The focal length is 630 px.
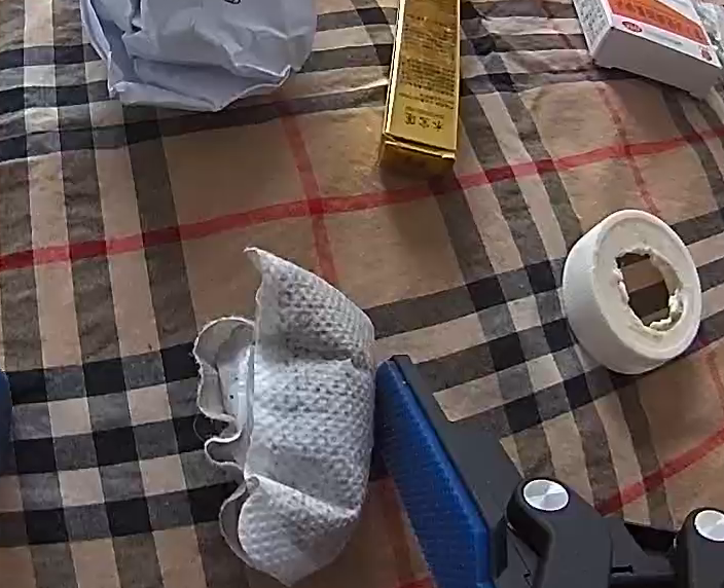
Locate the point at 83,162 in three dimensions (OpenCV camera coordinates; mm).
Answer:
(-64, -30, 133)

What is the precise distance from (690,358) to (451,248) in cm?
7.8

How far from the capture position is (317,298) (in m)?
0.109

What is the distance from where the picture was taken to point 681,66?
0.611ft

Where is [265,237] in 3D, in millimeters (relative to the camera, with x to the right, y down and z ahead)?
(-21, -12, 139)

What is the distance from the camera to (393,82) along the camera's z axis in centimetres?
14.7

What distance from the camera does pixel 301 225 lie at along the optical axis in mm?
142

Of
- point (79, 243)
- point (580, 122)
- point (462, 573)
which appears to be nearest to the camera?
point (462, 573)

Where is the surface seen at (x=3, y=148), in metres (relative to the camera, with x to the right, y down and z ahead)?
(-0.084, -0.034, 0.129)

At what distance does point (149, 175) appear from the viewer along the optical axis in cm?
13.7

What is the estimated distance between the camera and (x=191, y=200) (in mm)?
137

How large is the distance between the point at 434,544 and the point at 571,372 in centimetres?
6.8

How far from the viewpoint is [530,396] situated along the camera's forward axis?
0.468ft

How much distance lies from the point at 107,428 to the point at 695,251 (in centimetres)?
16.6

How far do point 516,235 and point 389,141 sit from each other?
0.135 feet

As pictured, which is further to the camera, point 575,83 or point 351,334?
point 575,83

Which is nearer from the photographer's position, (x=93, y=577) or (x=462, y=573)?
(x=462, y=573)

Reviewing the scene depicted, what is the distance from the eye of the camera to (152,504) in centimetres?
11.3

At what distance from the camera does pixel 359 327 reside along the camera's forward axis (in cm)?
11.7

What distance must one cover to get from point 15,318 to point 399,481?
84 millimetres

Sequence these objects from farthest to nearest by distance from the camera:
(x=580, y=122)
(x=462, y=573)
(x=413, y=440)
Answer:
(x=580, y=122) → (x=413, y=440) → (x=462, y=573)

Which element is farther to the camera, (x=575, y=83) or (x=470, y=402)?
(x=575, y=83)

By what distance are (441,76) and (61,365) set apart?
0.368 feet
